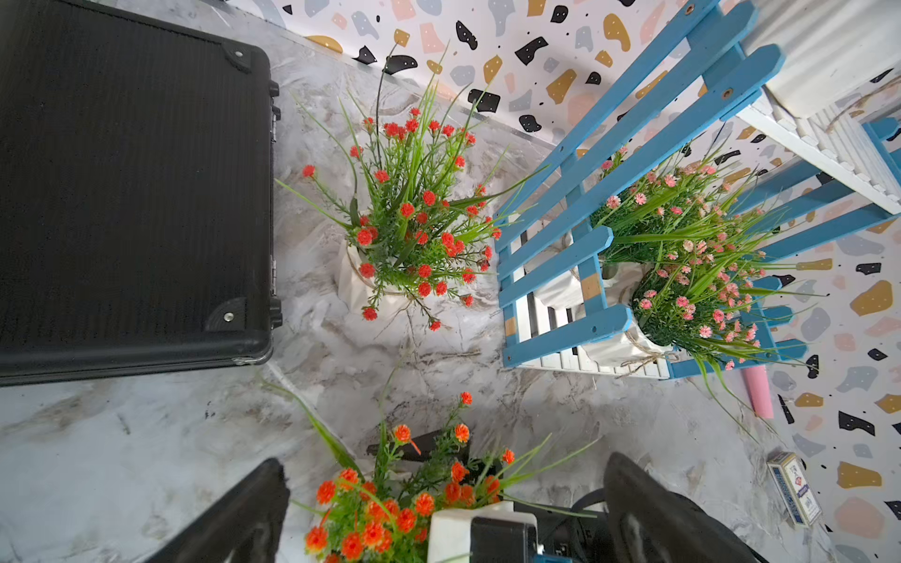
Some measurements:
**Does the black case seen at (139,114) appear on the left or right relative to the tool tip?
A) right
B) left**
B

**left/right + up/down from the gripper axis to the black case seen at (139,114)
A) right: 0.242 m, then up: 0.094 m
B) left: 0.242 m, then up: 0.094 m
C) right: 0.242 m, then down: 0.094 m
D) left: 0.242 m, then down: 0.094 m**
B

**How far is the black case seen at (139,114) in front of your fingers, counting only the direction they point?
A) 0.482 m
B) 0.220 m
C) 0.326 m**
B

